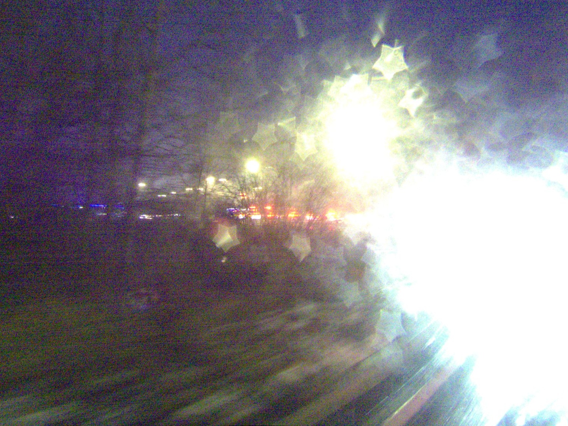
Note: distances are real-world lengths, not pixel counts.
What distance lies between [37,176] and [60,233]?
898 millimetres

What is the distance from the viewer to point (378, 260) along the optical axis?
7.38 metres

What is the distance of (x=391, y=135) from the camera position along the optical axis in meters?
7.90

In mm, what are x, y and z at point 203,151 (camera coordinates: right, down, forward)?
(-1863, -1385, 8088)

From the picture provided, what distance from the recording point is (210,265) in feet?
26.2

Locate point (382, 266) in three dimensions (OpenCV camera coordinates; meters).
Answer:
(1.95, 1.02, 7.22)

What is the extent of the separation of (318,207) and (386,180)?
63.7 metres

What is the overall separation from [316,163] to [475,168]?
2000 inches

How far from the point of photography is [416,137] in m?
7.69

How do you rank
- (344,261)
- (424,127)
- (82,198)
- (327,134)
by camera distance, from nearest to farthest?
(82,198) < (344,261) < (424,127) < (327,134)

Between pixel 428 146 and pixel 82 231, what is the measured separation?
674 cm

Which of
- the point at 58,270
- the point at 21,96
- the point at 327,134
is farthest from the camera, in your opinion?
the point at 327,134

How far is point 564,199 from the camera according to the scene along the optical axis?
7375 cm

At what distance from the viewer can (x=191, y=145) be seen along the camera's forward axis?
24.0 ft

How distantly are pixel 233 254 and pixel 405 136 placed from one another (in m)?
4.38

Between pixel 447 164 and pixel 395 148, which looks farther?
pixel 447 164

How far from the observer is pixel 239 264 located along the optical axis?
307 inches

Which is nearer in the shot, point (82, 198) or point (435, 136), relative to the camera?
point (82, 198)

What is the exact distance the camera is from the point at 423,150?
7604 mm

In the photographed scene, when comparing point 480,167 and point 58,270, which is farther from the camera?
point 480,167

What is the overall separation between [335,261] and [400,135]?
3.18 metres

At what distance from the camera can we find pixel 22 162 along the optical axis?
16.1 feet

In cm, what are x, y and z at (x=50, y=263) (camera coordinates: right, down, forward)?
(-299, 63, 431)
